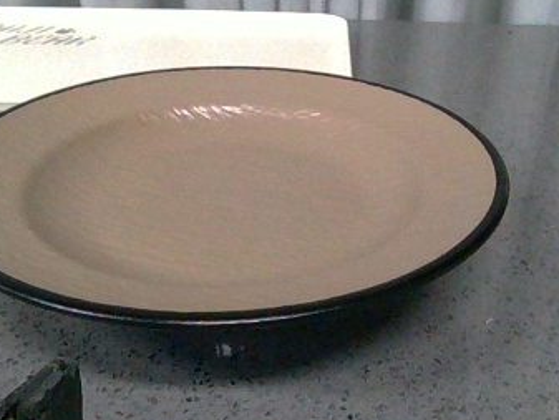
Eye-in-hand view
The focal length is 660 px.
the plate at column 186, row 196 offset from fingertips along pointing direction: 198 millimetres
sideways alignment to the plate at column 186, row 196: 52 millimetres left
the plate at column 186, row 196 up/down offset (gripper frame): 69 millimetres down
